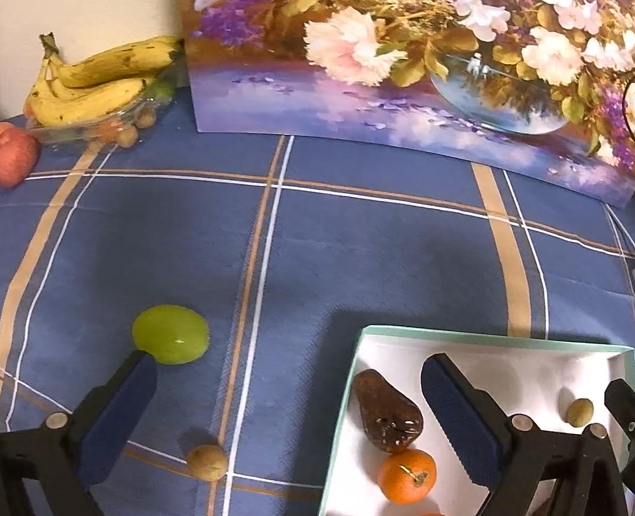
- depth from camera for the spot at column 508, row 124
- around 10.2 in
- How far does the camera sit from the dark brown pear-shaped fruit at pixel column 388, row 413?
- around 6.3 in
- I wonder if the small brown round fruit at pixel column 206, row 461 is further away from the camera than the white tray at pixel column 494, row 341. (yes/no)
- no
